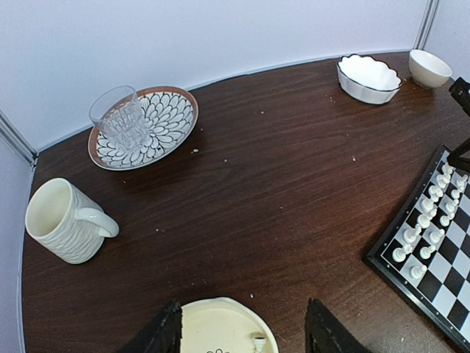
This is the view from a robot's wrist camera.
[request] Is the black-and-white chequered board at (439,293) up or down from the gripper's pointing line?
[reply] down
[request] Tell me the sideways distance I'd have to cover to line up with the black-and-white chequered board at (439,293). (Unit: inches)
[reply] 9.6 right
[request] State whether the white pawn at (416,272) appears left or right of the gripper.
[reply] right
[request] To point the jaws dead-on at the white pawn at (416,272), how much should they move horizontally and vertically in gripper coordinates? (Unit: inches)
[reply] 8.2 right, then 4.2 down
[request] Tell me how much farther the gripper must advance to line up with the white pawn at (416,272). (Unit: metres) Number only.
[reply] 0.107
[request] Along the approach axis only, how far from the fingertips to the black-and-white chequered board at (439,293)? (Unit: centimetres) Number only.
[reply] 8.2
